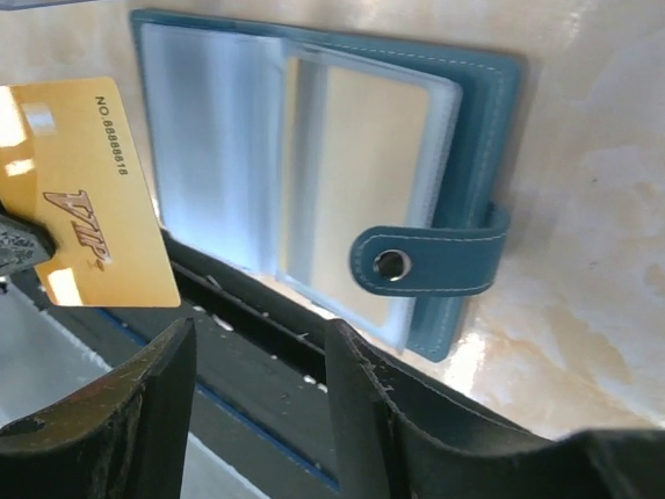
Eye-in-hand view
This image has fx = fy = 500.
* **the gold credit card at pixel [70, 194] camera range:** 156mm
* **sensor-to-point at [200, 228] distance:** 222mm
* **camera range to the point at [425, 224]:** 159mm
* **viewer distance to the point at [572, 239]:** 149mm
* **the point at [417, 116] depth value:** 147mm
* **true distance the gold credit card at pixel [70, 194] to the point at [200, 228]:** 71mm
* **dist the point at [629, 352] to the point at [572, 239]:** 37mm
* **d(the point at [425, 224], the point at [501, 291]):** 35mm
